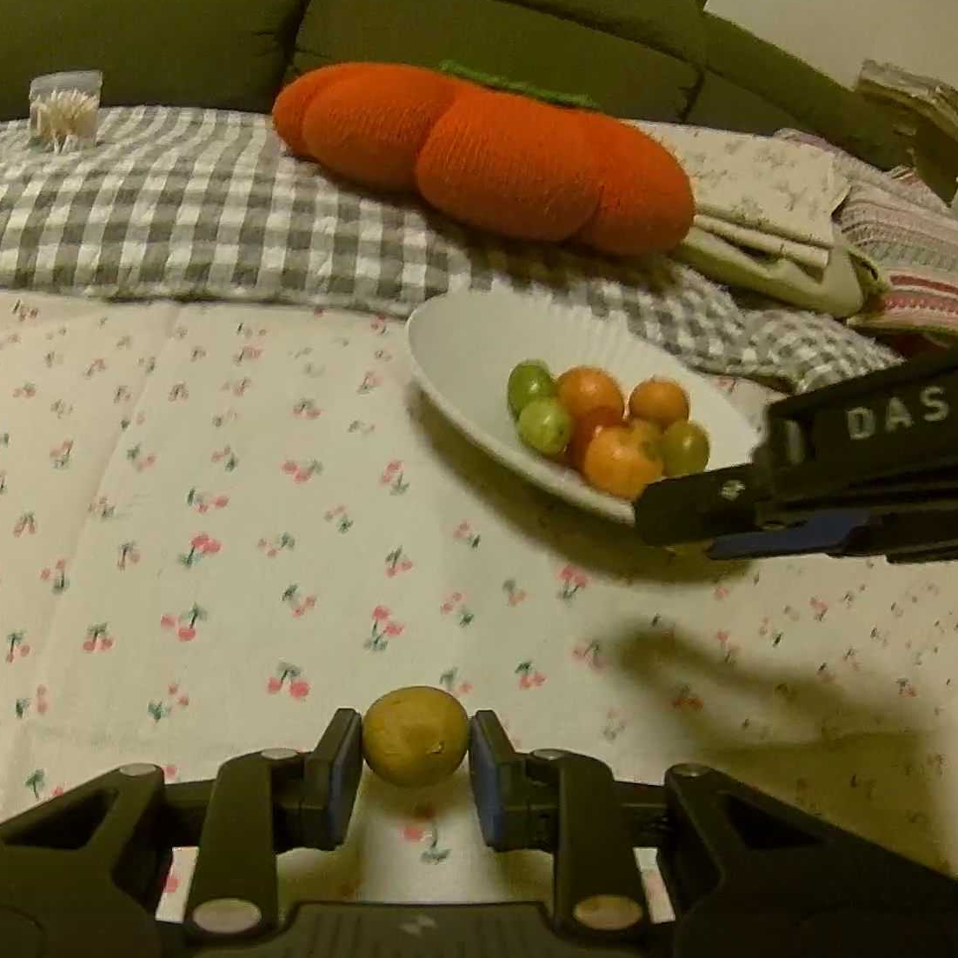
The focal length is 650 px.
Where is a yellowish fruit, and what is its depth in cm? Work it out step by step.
Location: (417, 748)
Edge pixels: (412, 686), (420, 787)
Size in the image = sqrt((420 - 412)^2 + (787 - 686)^2) = 101 px
Real size: about 2.4 cm
Depth = focal length * real size / size in the image = 650 * 2.4 / 101 = 15.4 cm
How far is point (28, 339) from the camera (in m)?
0.32
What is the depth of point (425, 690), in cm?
15.2
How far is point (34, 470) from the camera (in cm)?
24.7
